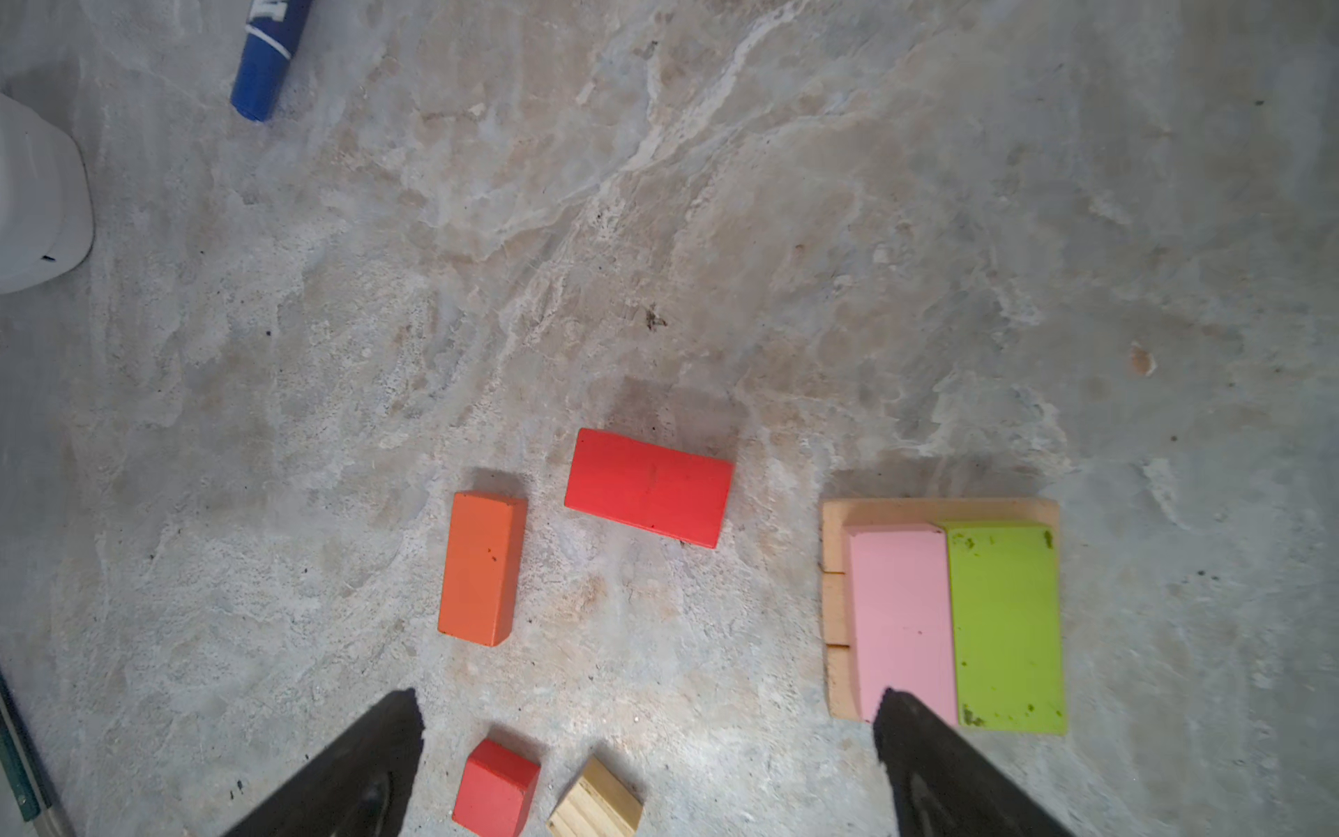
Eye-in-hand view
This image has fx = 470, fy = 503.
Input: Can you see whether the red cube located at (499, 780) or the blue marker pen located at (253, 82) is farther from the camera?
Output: The blue marker pen is the farther one.
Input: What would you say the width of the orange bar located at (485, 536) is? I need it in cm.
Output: 3.2 cm or so.
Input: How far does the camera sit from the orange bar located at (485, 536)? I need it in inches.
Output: Close to 8.1 in.
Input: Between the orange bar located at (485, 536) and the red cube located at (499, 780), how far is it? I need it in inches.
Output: ~3.9 in
